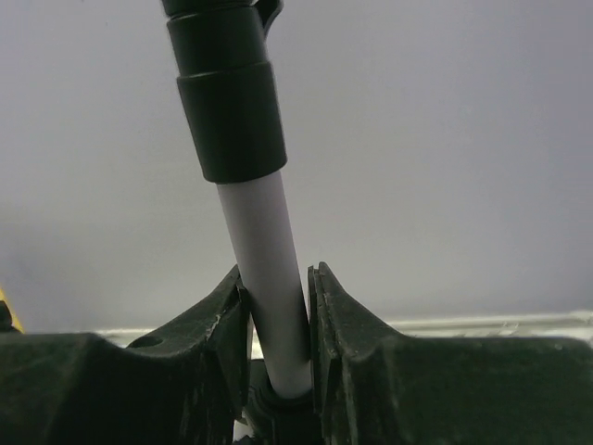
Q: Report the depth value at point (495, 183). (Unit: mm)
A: Depth: 460mm.
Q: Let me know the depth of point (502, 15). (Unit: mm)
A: Around 374mm.
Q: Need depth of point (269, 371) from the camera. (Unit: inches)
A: 5.1in from the camera.
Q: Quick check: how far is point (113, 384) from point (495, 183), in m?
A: Straight line: 0.504m.
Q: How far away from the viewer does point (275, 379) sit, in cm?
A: The camera is 13.0cm from point (275, 379).
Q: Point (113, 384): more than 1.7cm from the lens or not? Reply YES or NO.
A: YES
